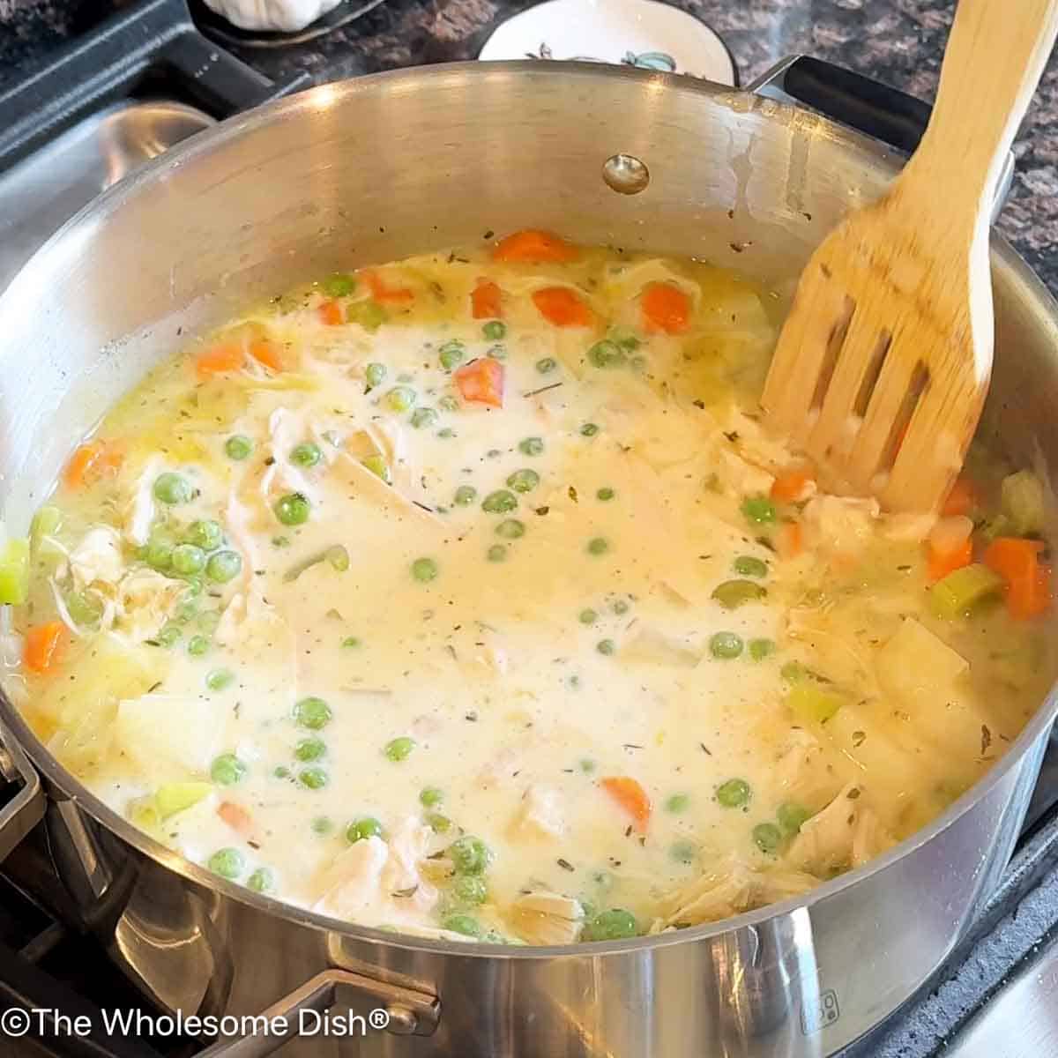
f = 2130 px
Prompt: the shredded chicken @ (546, 919) how wide
Response: 1.2cm

Prompt: I'm trying to figure out if the shredded chicken @ (546, 919) or the diced carrot @ (533, 248) is closer to the camera. Which?
Response: the shredded chicken

Prompt: How far is the pot handle @ (858, 106) from me, looking through this camera?
Response: 61.0cm

Prompt: Let's figure out how wide the chopped celery @ (963, 591) is.
Response: 1.2cm

Prompt: camera to the chopped celery @ (963, 591) distance pls
Response: 58.8cm

